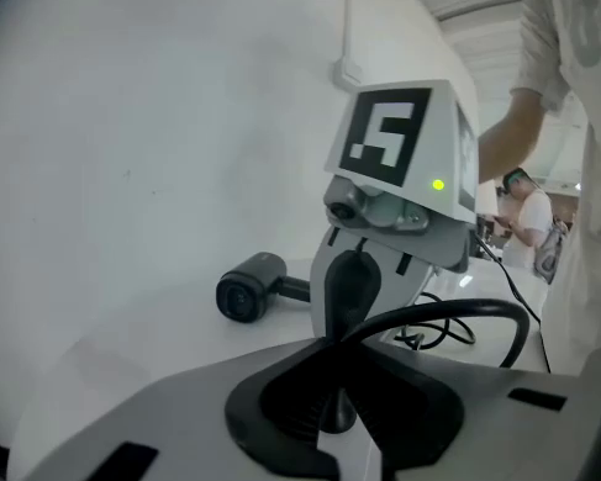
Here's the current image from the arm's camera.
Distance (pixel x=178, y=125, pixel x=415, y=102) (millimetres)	437
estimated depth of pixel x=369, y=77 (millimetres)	517
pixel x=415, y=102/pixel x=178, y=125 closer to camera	pixel x=415, y=102
